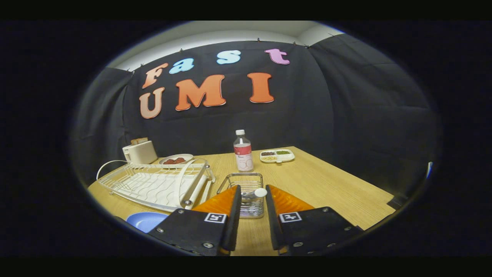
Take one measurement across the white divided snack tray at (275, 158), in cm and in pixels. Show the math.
True span: about 17.8 cm
Edge pixels: (260, 156), (294, 156)
Apparent span = 294 - 260 = 34 px
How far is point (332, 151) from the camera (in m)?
0.86
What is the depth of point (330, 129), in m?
0.81
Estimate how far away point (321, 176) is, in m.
0.39
